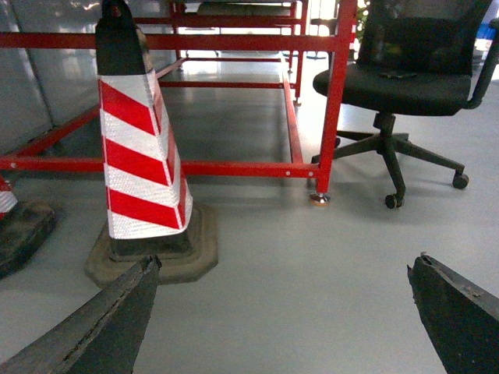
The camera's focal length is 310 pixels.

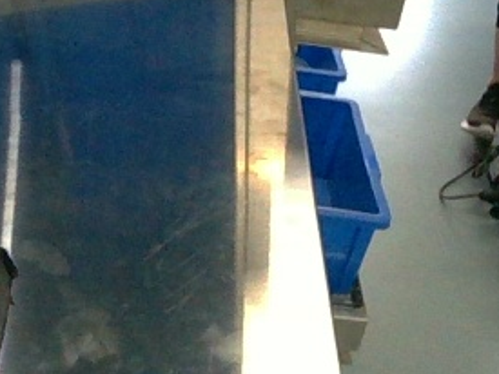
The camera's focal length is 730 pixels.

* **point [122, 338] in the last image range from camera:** 36cm
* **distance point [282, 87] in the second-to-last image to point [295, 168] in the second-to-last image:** 139cm
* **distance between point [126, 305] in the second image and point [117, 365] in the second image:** 4cm
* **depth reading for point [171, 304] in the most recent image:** 38cm
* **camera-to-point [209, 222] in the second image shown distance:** 44cm
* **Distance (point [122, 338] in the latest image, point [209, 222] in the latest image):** 10cm
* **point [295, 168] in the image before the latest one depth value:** 112cm
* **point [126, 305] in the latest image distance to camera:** 38cm
